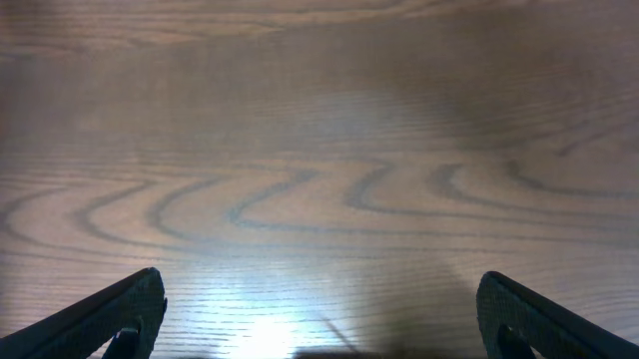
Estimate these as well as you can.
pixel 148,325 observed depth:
8.9 cm
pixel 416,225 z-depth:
34.5 cm
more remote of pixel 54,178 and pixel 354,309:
pixel 54,178
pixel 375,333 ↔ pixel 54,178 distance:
43.0 cm
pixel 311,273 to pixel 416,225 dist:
12.5 cm
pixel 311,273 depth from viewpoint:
35.1 cm
